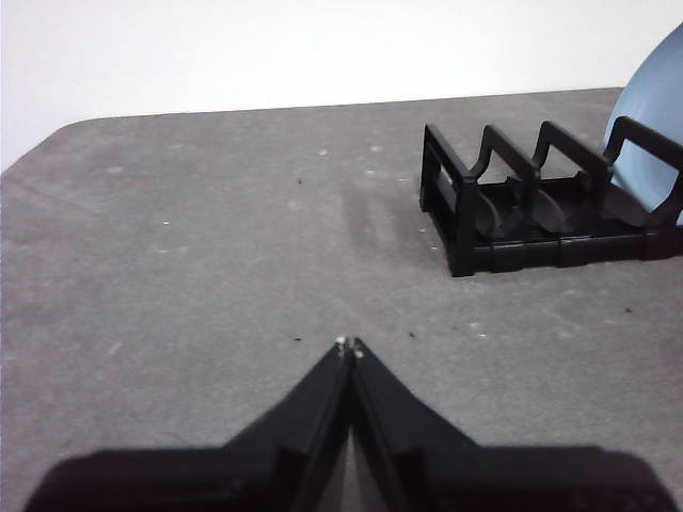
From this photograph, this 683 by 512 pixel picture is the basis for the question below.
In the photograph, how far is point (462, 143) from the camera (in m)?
0.593

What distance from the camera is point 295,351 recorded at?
296 millimetres

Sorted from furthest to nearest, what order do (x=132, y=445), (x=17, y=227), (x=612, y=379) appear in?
1. (x=17, y=227)
2. (x=612, y=379)
3. (x=132, y=445)

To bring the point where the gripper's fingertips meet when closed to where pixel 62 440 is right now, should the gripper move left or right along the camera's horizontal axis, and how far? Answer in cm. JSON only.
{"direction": "left", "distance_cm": 14.5}

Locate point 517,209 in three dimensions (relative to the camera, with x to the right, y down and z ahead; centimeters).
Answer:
(12.4, -3.5, 35.8)

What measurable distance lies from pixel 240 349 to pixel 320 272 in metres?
0.094

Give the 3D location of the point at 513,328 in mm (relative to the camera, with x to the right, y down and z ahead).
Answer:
(105, 46, 312)

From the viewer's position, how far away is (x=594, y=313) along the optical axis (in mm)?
322

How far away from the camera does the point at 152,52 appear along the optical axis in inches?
26.92

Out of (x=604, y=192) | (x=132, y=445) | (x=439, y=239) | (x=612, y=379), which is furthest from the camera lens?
(x=439, y=239)

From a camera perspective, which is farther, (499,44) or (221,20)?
(499,44)

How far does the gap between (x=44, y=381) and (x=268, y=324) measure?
0.131 meters

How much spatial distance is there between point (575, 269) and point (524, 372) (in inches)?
4.88

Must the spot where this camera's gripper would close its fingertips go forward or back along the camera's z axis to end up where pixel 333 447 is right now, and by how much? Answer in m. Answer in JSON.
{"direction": "back", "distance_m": 0.033}

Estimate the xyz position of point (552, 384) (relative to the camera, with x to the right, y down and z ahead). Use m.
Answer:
(0.113, 0.071, 0.272)

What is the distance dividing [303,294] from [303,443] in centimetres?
26.7

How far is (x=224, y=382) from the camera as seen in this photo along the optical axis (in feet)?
0.905

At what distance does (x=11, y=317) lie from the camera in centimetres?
32.9

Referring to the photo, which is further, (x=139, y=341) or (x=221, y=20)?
(x=221, y=20)

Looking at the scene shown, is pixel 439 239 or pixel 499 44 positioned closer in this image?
pixel 439 239

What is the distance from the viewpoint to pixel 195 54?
0.692m

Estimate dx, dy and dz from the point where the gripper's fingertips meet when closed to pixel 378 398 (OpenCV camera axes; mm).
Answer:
(6, 1, -38)

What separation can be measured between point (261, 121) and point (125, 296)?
1.331 ft

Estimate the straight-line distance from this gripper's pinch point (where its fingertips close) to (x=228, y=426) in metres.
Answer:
0.147

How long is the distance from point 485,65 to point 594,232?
466 mm

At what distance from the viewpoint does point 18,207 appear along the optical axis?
47.0 centimetres

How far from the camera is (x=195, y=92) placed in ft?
2.357
